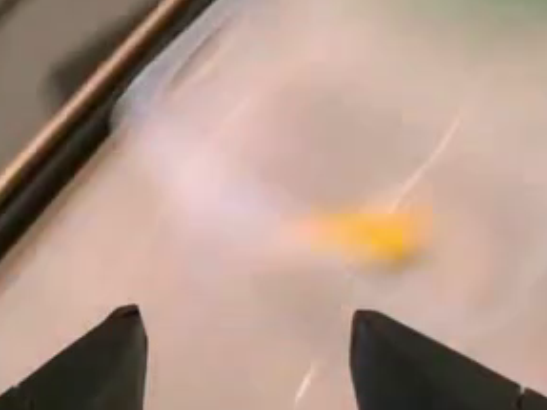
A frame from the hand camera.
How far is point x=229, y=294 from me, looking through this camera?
In camera coordinates, point x=229, y=294 has a depth of 32.4 cm.
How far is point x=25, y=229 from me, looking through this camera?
In camera coordinates, point x=25, y=229 has a depth of 34.6 cm.
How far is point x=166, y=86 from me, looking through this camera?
In camera coordinates, point x=166, y=86 has a depth of 39.2 cm.
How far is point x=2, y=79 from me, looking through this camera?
In camera coordinates, point x=2, y=79 has a depth of 155.7 cm.
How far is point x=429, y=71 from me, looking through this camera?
In camera coordinates, point x=429, y=71 has a depth of 40.4 cm.
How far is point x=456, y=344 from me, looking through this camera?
In camera coordinates, point x=456, y=344 has a depth of 31.0 cm.
